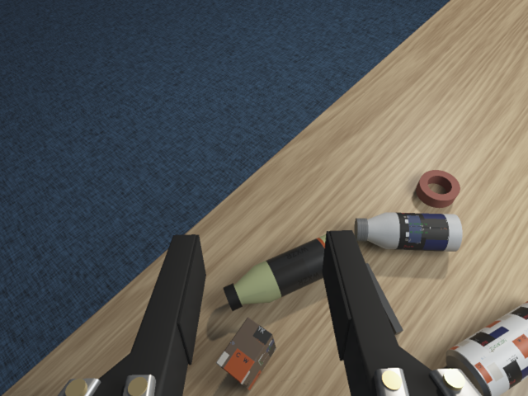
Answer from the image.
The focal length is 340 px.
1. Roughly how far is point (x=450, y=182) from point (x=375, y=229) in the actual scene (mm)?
147
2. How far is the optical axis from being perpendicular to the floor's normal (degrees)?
56
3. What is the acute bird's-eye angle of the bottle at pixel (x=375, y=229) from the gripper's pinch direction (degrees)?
6
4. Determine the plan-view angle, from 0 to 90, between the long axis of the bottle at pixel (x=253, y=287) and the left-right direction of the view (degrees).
23
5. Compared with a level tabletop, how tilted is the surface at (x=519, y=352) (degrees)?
10
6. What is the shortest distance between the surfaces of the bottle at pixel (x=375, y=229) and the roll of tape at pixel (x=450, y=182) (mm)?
29
